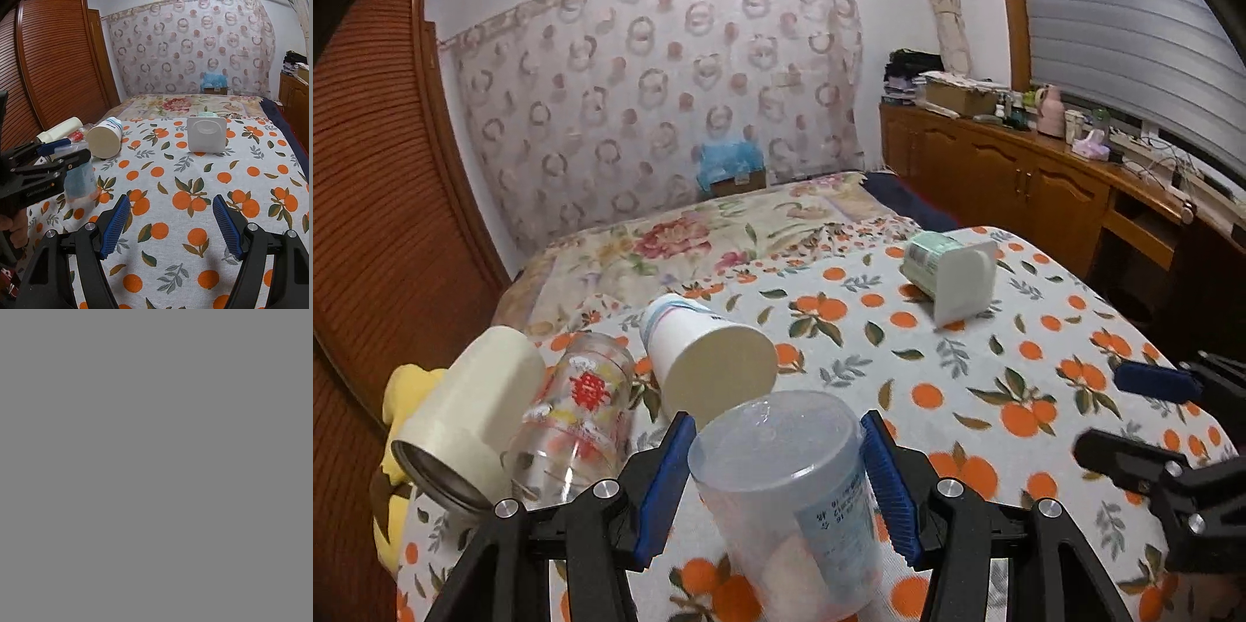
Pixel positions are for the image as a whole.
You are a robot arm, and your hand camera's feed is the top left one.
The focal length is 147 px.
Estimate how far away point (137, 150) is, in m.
0.280
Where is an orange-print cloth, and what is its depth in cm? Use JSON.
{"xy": [196, 189], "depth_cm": 19.1}
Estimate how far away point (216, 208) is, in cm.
10.5
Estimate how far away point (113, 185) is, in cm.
21.8
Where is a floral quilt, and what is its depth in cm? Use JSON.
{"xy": [184, 104], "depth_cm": 114.1}
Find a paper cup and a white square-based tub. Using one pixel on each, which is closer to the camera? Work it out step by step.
Paper cup: pixel (104, 140), depth ≈ 25.3 cm
White square-based tub: pixel (206, 136), depth ≈ 22.9 cm
Depths: 22.9 < 25.3
Closer to the camera: white square-based tub
